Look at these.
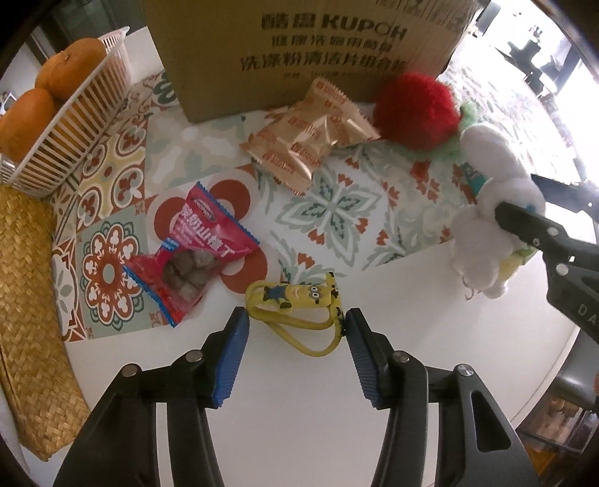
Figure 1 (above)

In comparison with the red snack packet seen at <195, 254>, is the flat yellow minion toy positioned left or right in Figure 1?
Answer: right
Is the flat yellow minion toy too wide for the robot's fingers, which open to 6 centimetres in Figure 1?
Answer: no
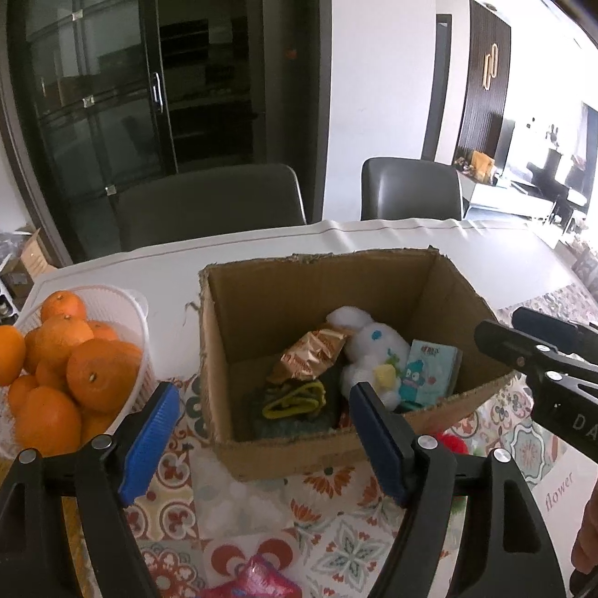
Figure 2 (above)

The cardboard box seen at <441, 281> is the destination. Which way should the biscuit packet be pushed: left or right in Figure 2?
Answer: right
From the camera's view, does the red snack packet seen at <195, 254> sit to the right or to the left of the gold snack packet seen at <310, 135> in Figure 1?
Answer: left
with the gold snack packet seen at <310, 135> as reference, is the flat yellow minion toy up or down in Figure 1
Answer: down
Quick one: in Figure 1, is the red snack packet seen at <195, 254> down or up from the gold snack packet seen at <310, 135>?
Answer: down
